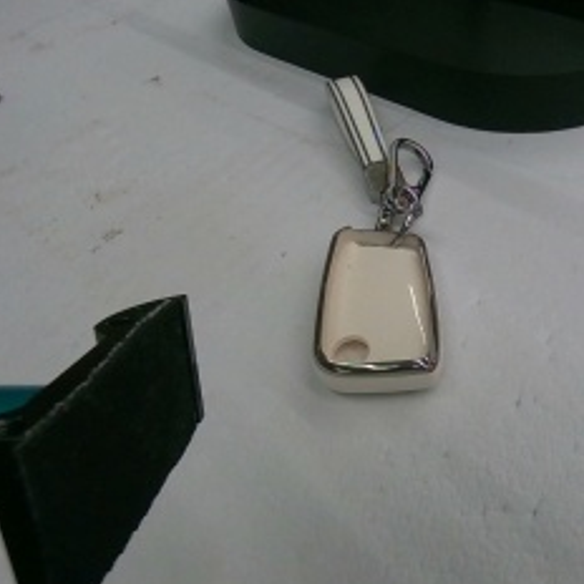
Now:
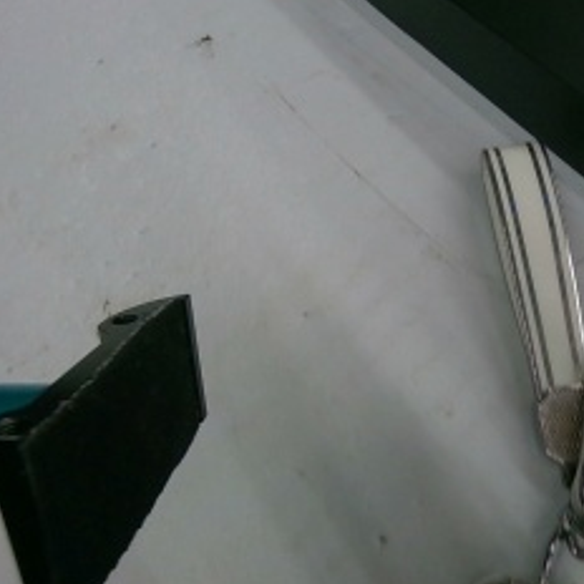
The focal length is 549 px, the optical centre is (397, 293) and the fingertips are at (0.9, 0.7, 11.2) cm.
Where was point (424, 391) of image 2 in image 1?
[302, 192]
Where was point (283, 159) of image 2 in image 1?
[210, 119]
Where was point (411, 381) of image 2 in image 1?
[294, 190]
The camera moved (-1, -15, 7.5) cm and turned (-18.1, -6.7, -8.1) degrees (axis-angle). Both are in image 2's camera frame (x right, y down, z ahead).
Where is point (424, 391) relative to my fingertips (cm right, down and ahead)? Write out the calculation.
In image 1: (302, 192)
Lens distortion: small
Without the rotation = (302, 192) rotated by (18.1, 6.7, 8.1) degrees = (390, -12)
Shift in y = -12 − 391 = -403 px
Pixels from centre = -12 − 293 = -305 px
Depth = (focal length × move down − pixels from centre × move ahead) / shift = (549 × (-15) − (-305) × 7.5) / (-403) = (-8235 − (-2287.5)) / (-403) = -5947.5 / (-403) = 14.8 cm
Right of the camera = (x − centre x) × depth / focal length = (424 − 397) × 14.8 / 549 = 0.7 cm
Down from the camera = (y − centre y) × depth / focal length = (391 − 293) × 14.8 / 549 = 2.6 cm
From the fingertips = (right, down, depth) − fingertips = (0.7, 2.6, 14.8) − (0.9, 0.7, 11.2) = (-0.2, 1.9, 3.6) cm
Between the fingers? no
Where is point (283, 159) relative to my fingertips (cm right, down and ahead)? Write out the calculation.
In image 1: (210, 119)
Lens distortion: small
Without the rotation = (210, 119) rotated by (18.1, 6.7, 8.1) degrees = (296, -116)
Shift in y = -116 − 159 = -275 px
Pixels from centre = -116 − 293 = -409 px
Depth = (focal length × move down − pixels from centre × move ahead) / shift = (549 × (-15) − (-409) × 7.5) / (-275) = (-8235 − (-3067.5)) / (-275) = -5167.5 / (-275) = 18.8 cm
Right of the camera = (x − centre x) × depth / focal length = (283 − 397) × 18.8 / 549 = -3.9 cm
Down from the camera = (y − centre y) × depth / focal length = (159 − 293) × 18.8 / 549 = -4.6 cm
From the fingertips = (right, down, depth) − fingertips = (-3.9, -4.6, 18.8) − (0.9, 0.7, 11.2) = (-4.8, -5.3, 7.6) cm
Between the fingers? no
